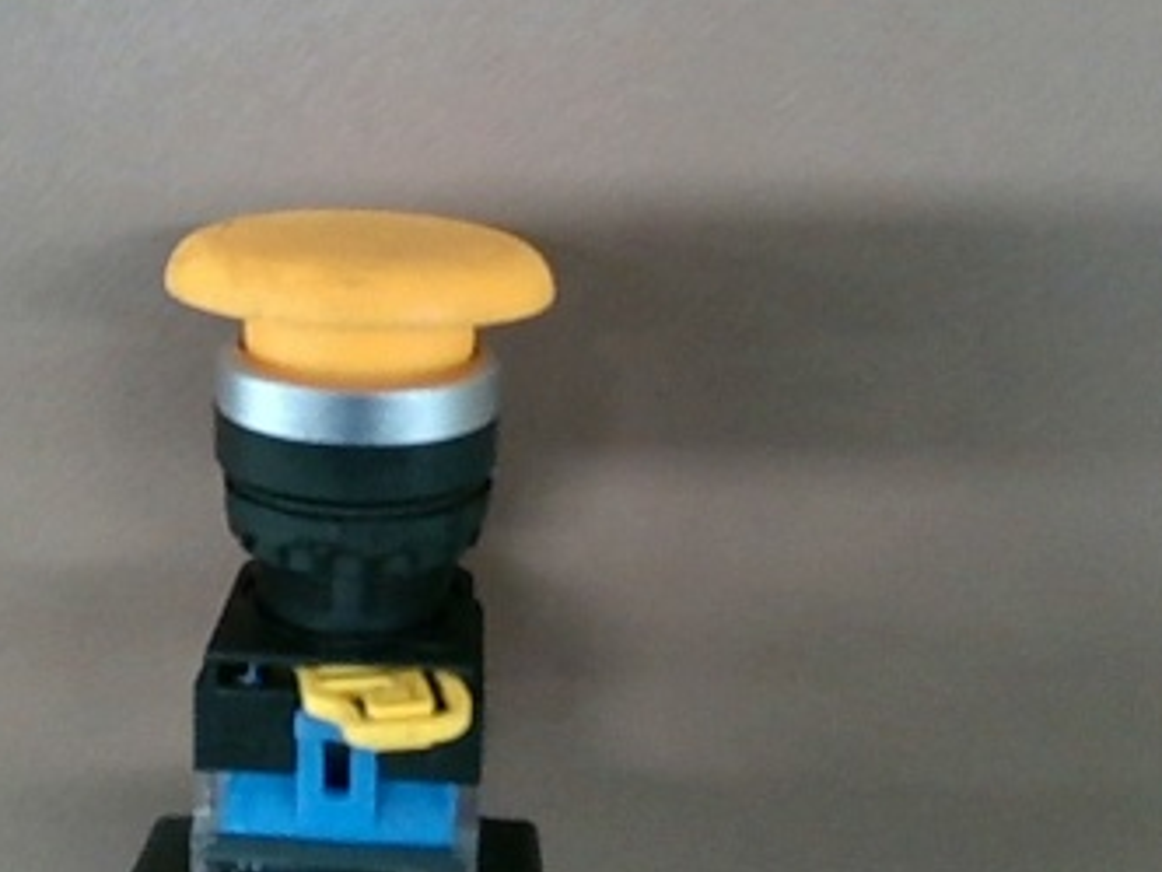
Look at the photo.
What's the distance from my viewpoint to the yellow-capped button seen at (372, 299)? [centimetres]
13.0 cm
The yellow-capped button seen at (372, 299): how long? [centimetres]
3.7 cm
